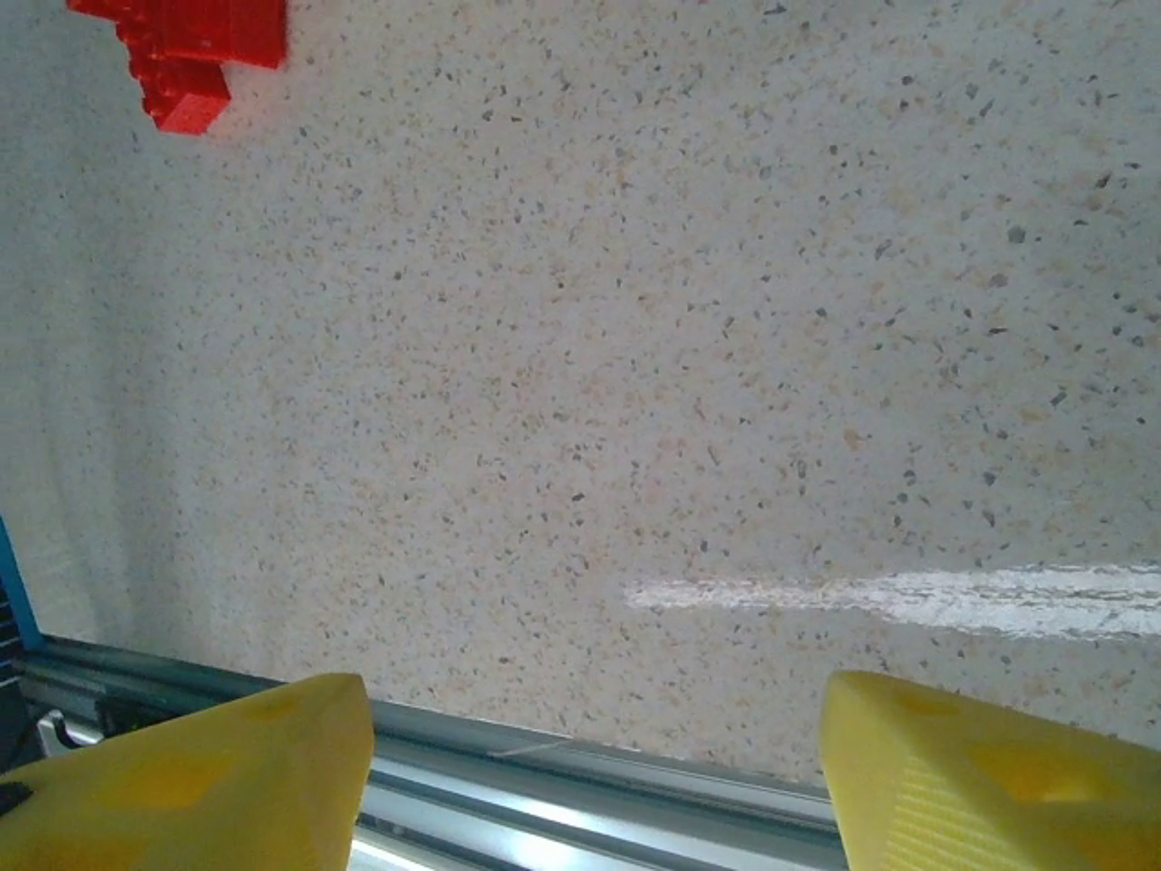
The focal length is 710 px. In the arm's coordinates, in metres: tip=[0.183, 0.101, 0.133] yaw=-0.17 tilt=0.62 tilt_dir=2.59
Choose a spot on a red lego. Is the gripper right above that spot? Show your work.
Red lego: at (178, 40)
Spot straight below the gripper: (845, 476)
Offset right in the image ≈ -0.257 m
Offset up in the image ≈ 0.145 m
Image right, in the arm's axes = (cos(yaw), sin(yaw)) = (cos(-0.17), sin(-0.17)) = (0.986, -0.169)
Image up, in the arm's axes = (-sin(yaw), cos(yaw)) = (0.169, 0.986)
Move = offset right × image right + offset up × image up = -0.257 × (0.986, -0.169) + 0.145 × (0.169, 0.986) = (-0.229, 0.186) m
Target = tip + move = (0.183, 0.101) + (-0.229, 0.186) = (-0.046, 0.287) m
Distance to move = √((-0.229)² + 0.186²) = 0.295 m
Lined up (within 0.02 m)? 0.295 ≥ 0.02, so no
